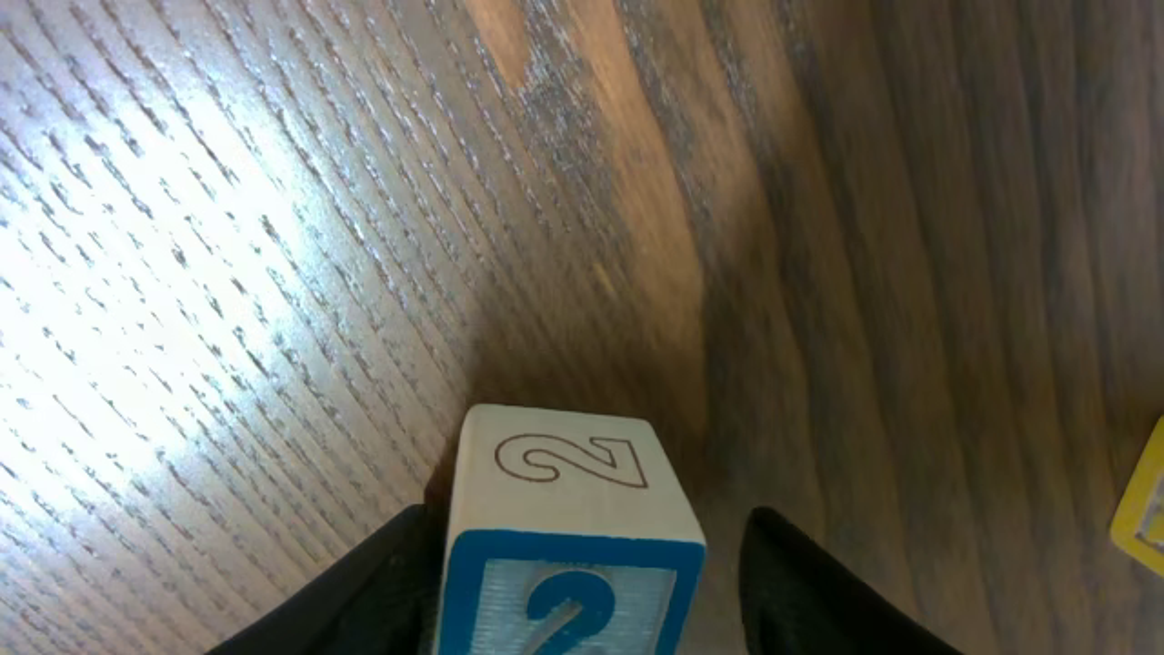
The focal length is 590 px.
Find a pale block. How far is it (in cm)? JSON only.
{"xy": [575, 552], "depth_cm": 6.7}
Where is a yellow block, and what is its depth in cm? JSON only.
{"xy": [1133, 530], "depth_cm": 11.5}
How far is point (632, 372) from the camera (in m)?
0.093
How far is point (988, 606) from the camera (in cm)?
12.2
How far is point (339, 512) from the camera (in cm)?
9.5
